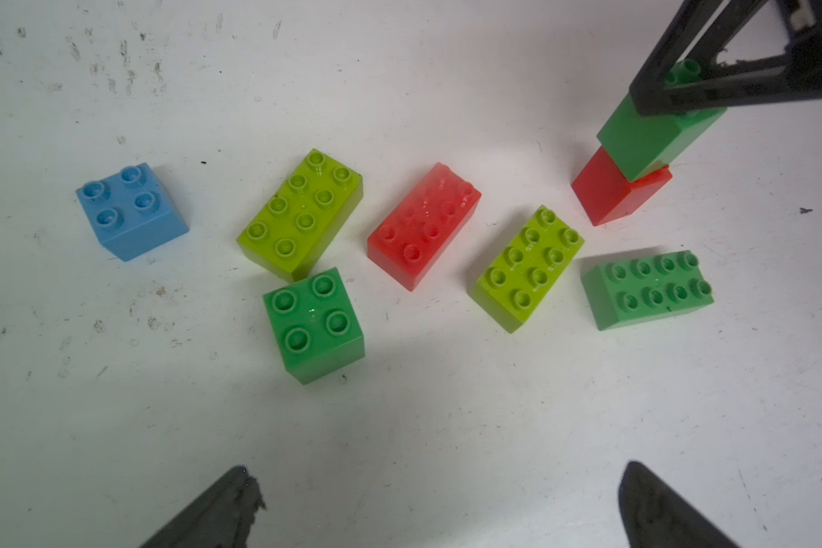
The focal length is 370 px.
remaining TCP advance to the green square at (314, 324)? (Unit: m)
Close to 0.062m.
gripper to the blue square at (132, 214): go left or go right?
Left, judging by the image.
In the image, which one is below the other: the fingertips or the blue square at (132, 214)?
The fingertips appear below the blue square at (132, 214) in the image.
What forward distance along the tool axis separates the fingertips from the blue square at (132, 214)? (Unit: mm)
That'd be 103mm.
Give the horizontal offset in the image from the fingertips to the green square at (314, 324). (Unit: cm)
Approximately 5.0cm to the left.
